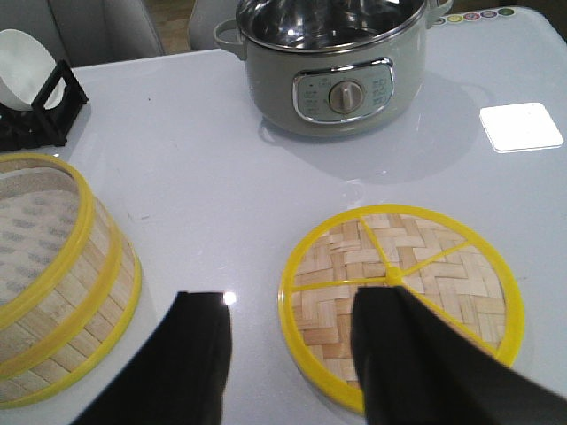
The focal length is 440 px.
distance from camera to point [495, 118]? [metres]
0.574 metres
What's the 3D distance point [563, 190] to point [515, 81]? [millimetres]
204 millimetres
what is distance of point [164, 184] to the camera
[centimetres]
58.0 centimetres
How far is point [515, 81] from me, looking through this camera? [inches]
24.2 inches
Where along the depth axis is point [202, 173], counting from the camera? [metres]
0.584 metres
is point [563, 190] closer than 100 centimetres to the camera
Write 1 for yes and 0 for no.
1
